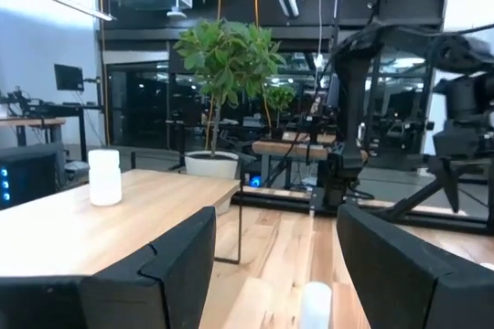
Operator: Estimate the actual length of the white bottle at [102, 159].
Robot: Approx. 2.5 inches
